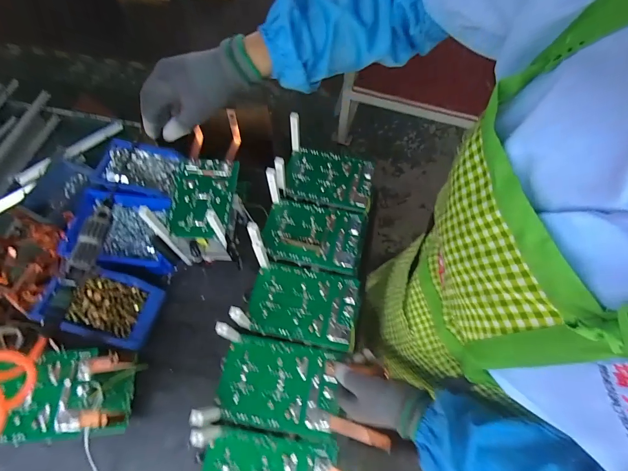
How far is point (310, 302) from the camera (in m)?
0.507
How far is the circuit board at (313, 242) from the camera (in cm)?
56.1
